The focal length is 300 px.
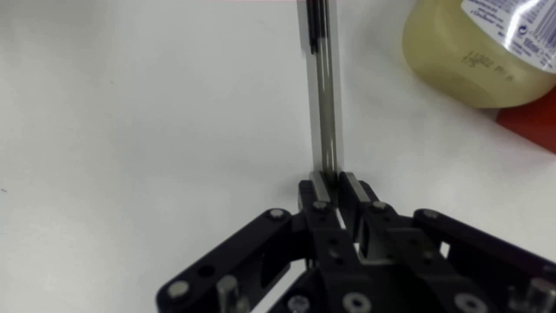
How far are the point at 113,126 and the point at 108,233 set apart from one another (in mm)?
62

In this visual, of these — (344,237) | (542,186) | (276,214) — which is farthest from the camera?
(542,186)

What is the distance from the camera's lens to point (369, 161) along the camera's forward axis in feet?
0.56

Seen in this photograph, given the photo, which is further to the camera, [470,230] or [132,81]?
[132,81]

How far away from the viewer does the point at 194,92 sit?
160 mm

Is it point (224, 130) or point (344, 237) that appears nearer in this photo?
point (344, 237)

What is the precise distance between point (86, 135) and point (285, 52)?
0.12 metres

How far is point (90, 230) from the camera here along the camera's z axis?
0.17m

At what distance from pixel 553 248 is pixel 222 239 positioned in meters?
0.20

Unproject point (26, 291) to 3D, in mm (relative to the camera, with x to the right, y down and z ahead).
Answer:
(-146, 80, 176)

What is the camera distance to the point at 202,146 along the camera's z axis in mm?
165

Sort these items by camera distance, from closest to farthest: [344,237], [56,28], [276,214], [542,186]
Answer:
1. [344,237]
2. [276,214]
3. [56,28]
4. [542,186]

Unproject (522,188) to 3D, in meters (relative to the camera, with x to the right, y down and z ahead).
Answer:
(0.148, 0.019, 0.177)

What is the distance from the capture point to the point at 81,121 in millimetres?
161

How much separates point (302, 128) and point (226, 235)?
3.02 inches

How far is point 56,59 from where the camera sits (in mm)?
155

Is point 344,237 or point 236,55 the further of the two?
point 236,55

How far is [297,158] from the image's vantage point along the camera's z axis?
0.17 metres

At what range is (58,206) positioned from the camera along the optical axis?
0.17 m

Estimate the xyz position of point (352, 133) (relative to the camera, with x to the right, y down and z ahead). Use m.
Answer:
(0.044, -0.013, 0.167)

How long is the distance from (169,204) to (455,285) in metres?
0.14

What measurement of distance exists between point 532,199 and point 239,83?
18.6 cm

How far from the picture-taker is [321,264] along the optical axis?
85mm
